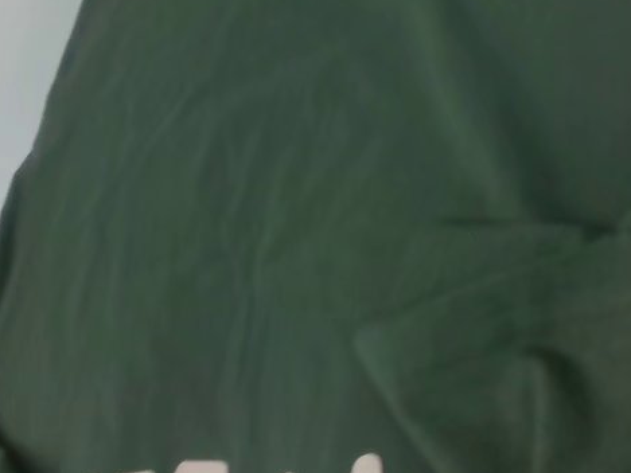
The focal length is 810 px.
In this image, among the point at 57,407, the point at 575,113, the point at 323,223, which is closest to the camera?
the point at 575,113

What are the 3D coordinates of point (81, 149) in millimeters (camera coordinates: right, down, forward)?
(-155, -58, 539)

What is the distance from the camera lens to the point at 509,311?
268 mm

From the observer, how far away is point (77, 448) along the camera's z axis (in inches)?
15.38

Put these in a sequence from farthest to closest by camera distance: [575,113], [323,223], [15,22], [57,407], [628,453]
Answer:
[15,22] > [57,407] > [323,223] > [575,113] > [628,453]

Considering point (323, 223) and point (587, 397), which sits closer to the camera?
point (587, 397)

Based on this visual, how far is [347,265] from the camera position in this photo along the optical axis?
32.7 centimetres

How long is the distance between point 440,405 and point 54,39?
53.1 centimetres

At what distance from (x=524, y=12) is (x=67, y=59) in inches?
16.19

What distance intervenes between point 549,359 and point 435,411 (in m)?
0.042

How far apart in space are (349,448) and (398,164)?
0.384 feet

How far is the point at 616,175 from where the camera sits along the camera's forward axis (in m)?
0.266

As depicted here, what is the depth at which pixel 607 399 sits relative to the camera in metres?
0.233

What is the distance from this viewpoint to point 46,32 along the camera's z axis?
69.9 centimetres

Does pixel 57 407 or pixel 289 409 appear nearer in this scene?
pixel 289 409

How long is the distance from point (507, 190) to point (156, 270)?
19.8cm

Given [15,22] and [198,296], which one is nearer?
[198,296]

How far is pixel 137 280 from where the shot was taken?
1.388 ft

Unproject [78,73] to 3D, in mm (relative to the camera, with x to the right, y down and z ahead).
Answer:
(-175, -121, 601)

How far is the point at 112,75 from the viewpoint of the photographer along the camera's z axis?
0.563m

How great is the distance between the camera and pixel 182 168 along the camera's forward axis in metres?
0.446

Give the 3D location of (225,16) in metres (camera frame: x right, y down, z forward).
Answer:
(-0.055, -0.134, 0.496)

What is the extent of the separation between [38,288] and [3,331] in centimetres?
3.3
